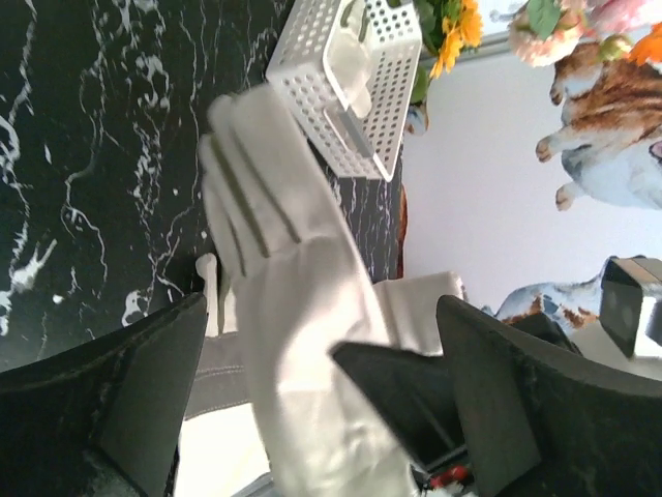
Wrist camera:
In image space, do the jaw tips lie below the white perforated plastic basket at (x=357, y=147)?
yes
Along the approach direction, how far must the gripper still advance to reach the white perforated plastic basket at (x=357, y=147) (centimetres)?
~32.8 centimeters
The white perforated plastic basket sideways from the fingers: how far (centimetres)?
right: 3.9 centimeters
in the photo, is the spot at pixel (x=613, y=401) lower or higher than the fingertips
lower
